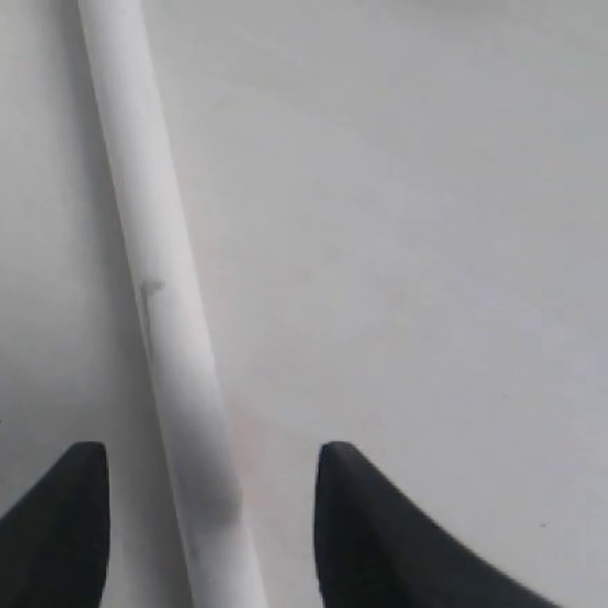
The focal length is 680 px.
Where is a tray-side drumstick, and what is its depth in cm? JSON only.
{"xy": [171, 345], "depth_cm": 15.2}
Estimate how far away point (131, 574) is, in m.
0.14
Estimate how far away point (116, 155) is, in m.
0.16
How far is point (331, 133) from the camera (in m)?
0.16
